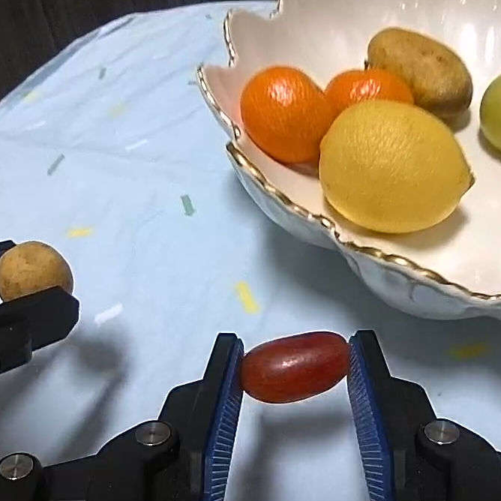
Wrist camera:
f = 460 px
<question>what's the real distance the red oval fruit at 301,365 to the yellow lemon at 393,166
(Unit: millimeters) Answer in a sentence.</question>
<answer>It's about 86 millimetres.</answer>
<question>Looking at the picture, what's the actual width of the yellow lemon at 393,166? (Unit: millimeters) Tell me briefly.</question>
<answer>59 millimetres, roughly.</answer>
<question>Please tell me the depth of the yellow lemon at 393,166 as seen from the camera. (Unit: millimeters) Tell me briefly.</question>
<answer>Around 167 millimetres.</answer>
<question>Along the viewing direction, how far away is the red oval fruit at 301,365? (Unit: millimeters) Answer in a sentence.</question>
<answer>It's roughly 113 millimetres from the lens.</answer>
